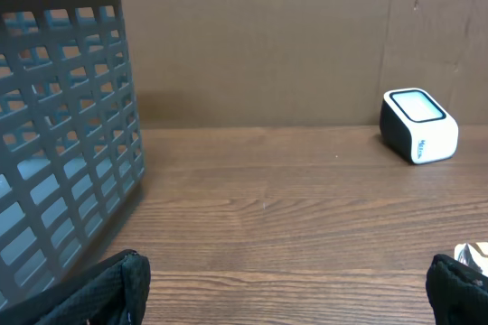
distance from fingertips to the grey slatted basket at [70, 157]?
9.7 inches
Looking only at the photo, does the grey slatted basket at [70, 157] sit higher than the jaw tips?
yes
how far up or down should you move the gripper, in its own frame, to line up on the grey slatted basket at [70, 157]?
down by 1.3 inches
